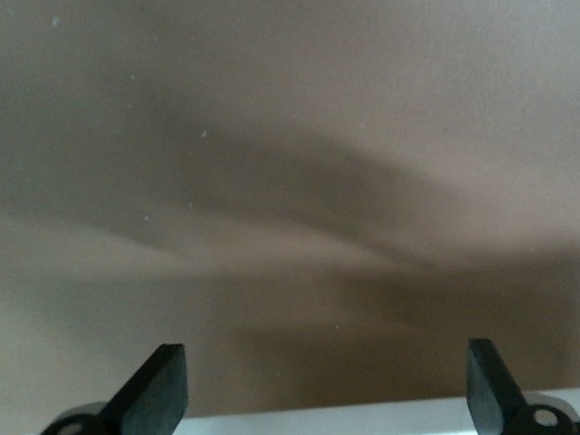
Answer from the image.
depth of the white strip at (332,424)	0.159 metres.
Aim at the white strip at (332,424) image vertical direction	Down.
